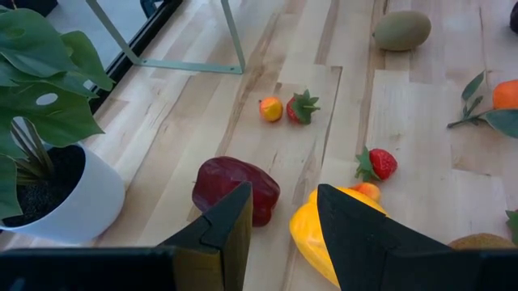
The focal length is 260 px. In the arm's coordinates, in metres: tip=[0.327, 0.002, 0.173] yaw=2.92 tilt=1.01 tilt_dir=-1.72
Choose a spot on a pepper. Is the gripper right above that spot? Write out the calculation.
Pepper: at (309, 231)
Spot straight below the gripper: (294, 277)
Gap right in the image: about 0.015 m
Gap up in the image: about 0.020 m
Image right, in the arm's axes = (cos(yaw), sin(yaw)) = (cos(2.92), sin(2.92)) = (-0.976, 0.220)
Image up, in the arm's axes = (-sin(yaw), cos(yaw)) = (-0.220, -0.976)
Move = gap right * image right + gap up * image up = 0.015 * (-0.976, 0.220) + 0.020 * (-0.220, -0.976) = (-0.019, -0.016) m
Goal = tip + move = (0.327, 0.002) + (-0.019, -0.016) = (0.308, -0.014) m
Length of the move = sqrt((-0.019)^2 + (-0.016)^2) = 0.025 m
Lined up (within 0.02 m)? 0.025 >= 0.02, so no
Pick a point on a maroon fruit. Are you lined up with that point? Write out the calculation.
Maroon fruit: at (226, 175)
Spot straight below the gripper: (294, 277)
Gap right in the image: about -0.055 m
Gap up in the image: about 0.075 m
Image right, in the arm's axes = (cos(yaw), sin(yaw)) = (cos(2.92), sin(2.92)) = (-0.976, 0.220)
Image up, in the arm's axes = (-sin(yaw), cos(yaw)) = (-0.220, -0.976)
Move = gap right * image right + gap up * image up = -0.055 * (-0.976, 0.220) + 0.075 * (-0.220, -0.976) = (0.037, -0.085) m
Goal = tip + move = (0.327, 0.002) + (0.037, -0.085) = (0.364, -0.083) m
Length of the move = sqrt(0.037^2 + (-0.085)^2) = 0.093 m
Lined up (within 0.02 m)? 0.093 >= 0.02, so no
